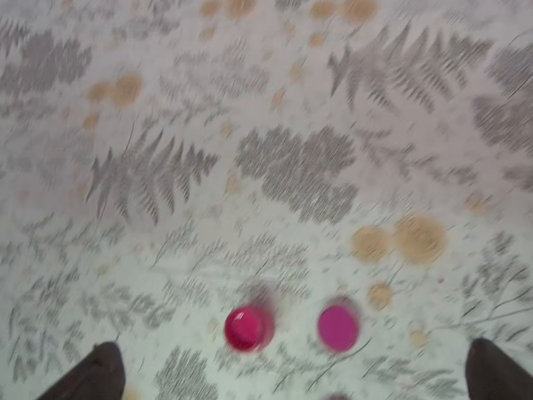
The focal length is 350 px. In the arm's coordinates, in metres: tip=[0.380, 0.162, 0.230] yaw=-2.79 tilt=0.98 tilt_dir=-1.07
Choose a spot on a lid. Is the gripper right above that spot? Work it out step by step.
Lid: pixel (337, 328)
Spot straight below the gripper: (350, 368)
Gap right in the picture ~ -0.008 m
Gap up in the picture ~ 0.025 m
Picture right, in the arm's axes = (cos(yaw), sin(yaw)) = (cos(-2.79), sin(-2.79)) = (-0.939, -0.344)
Picture up, in the arm's axes = (-sin(yaw), cos(yaw)) = (0.344, -0.939)
Move = gap right * picture right + gap up * picture up = -0.008 * (-0.939, -0.344) + 0.025 * (0.344, -0.939) = (0.016, -0.021) m
New position = tip + move = (0.380, 0.162) + (0.016, -0.021) = (0.396, 0.141) m
Distance to move = sqrt(0.016**2 + (-0.021)**2) = 0.026 m
Lined up (within 0.02 m)? 0.026 >= 0.02, so no
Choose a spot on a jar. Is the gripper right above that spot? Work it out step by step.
Jar: pixel (246, 328)
Spot straight below the gripper: (350, 368)
Gap right in the picture ~ -0.081 m
Gap up in the picture ~ 0.026 m
Picture right, in the arm's axes = (cos(yaw), sin(yaw)) = (cos(-2.79), sin(-2.79)) = (-0.939, -0.344)
Picture up, in the arm's axes = (-sin(yaw), cos(yaw)) = (0.344, -0.939)
Move = gap right * picture right + gap up * picture up = -0.081 * (-0.939, -0.344) + 0.026 * (0.344, -0.939) = (0.085, 0.003) m
New position = tip + move = (0.380, 0.162) + (0.085, 0.003) = (0.465, 0.165) m
Distance to move = sqrt(0.085**2 + 0.003**2) = 0.085 m
Lined up (within 0.02 m)? 0.085 >= 0.02, so no
